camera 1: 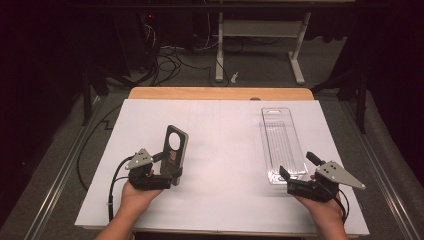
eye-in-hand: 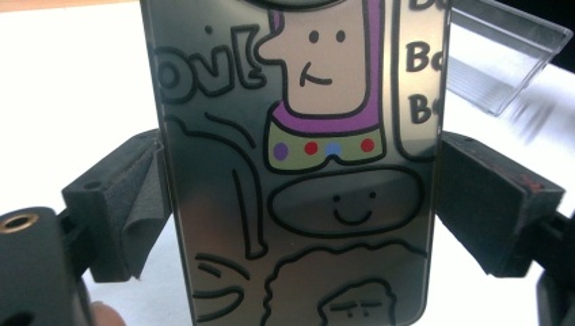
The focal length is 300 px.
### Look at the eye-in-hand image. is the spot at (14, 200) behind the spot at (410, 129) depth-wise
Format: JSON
{"result": true}

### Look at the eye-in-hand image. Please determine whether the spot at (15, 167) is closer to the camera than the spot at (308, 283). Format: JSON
{"result": false}

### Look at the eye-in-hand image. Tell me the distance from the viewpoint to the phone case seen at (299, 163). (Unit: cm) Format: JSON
{"result_cm": 8}

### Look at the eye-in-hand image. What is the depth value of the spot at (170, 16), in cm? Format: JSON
{"result_cm": 7}

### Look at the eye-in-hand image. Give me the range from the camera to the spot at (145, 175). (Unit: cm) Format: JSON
{"result_cm": 7}

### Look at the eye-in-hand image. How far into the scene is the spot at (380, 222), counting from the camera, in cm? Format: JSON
{"result_cm": 8}

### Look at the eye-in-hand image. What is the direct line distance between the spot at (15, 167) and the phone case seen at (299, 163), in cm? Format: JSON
{"result_cm": 18}

